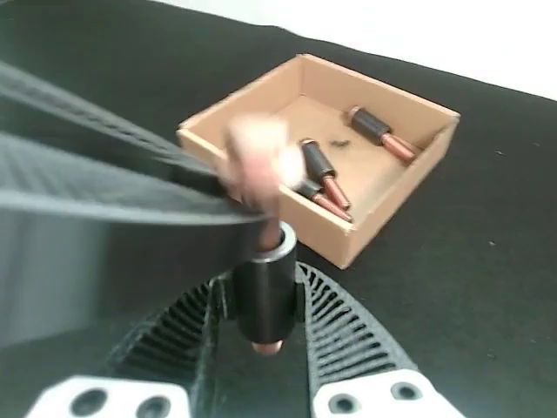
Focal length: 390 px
[request] 50 centimeters: is the surface at [381, 318] farther than that from the camera? Yes or no?
[reply] no
[request] Which lies at a shorter distance from the camera: the surface at [308, 144] or the sleeve at [265, 293]? Tell me briefly.
[reply] I'd say the sleeve at [265, 293].
[request] I'd like the distance from the camera to the surface at [341, 387]. Use cm. Round it. Tell me briefly.
[reply] 8 centimeters from the camera.
[request] Judge whether the surface at [291, 249] lies more than 20 centimeters away from the camera. Yes or no?
[reply] no
[request] Depth of the surface at [416, 329] from the viewer? Use cm. Round it. Tell me briefly.
[reply] 23 centimeters, roughly.
